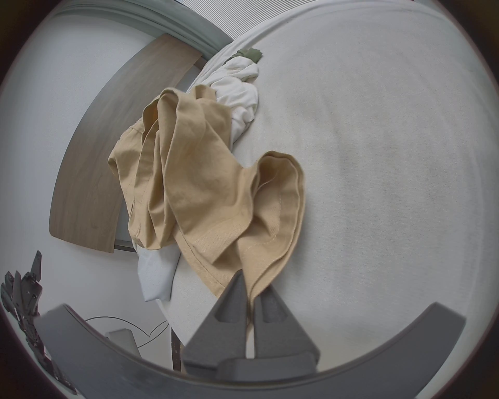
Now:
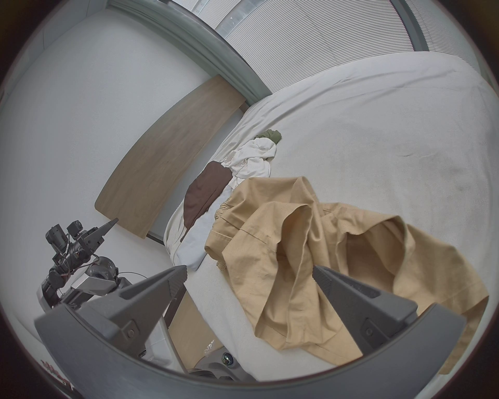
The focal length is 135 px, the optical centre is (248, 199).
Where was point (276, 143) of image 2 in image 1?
[256, 62]
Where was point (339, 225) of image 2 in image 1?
moved
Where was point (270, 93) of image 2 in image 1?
[232, 40]
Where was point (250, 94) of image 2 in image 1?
[207, 47]
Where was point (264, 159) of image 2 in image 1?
[242, 80]
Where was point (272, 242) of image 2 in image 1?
moved
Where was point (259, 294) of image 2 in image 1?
moved
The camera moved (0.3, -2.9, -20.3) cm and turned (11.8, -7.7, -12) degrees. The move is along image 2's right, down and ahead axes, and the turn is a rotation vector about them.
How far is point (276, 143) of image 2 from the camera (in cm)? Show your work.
Match in image 1: (256, 62)
Lens distortion: too large to triangulate
Depth ≈ 46.2 cm
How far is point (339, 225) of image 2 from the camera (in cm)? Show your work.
Match in image 1: it moved, so can't triangulate
Depth ≈ 13.2 cm
